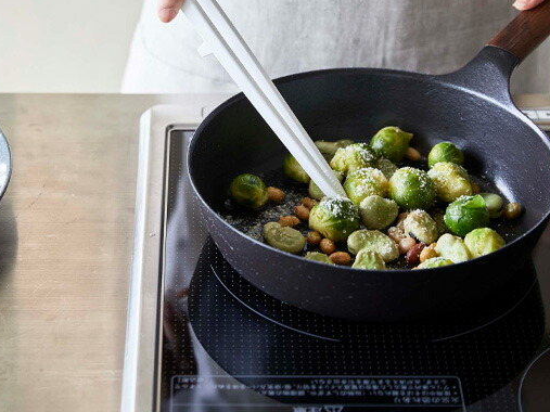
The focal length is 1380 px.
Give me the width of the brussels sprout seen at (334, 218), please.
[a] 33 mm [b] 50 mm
[a] 33 mm
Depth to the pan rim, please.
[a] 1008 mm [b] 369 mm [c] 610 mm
[a] 1008 mm
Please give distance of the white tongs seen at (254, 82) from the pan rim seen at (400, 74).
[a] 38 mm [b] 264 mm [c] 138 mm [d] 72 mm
[c] 138 mm
